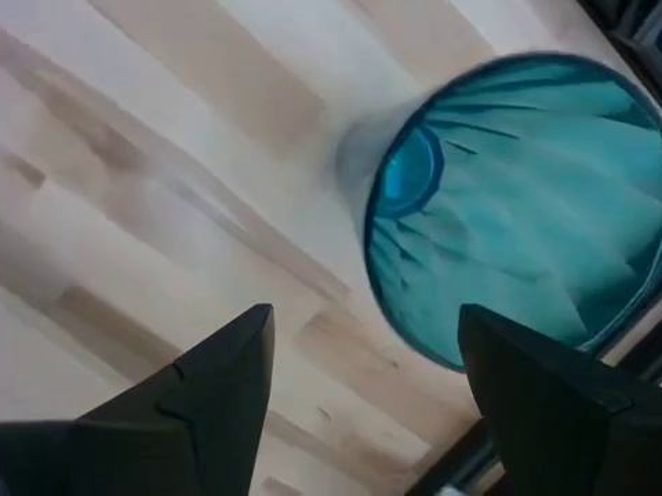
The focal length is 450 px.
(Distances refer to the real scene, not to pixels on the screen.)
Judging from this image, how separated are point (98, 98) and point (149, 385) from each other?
0.23 m

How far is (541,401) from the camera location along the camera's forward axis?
75 mm

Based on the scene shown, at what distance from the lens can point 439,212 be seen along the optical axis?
10.64 inches

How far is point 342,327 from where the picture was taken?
300mm

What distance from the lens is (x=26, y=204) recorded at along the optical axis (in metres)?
0.25

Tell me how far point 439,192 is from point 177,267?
16.5 cm

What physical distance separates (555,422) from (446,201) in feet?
0.68

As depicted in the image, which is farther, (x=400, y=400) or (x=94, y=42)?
(x=400, y=400)

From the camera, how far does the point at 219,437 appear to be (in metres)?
0.07

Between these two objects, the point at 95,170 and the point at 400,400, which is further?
the point at 400,400

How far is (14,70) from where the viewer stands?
0.771 feet

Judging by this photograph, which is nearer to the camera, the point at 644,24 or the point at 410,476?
the point at 644,24

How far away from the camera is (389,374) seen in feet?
1.03

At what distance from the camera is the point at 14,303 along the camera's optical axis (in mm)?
268

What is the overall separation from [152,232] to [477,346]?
220mm

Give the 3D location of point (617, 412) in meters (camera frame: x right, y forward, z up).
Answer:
(0.039, 0.061, -0.023)

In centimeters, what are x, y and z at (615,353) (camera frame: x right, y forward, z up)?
(21.4, 33.1, -7.9)
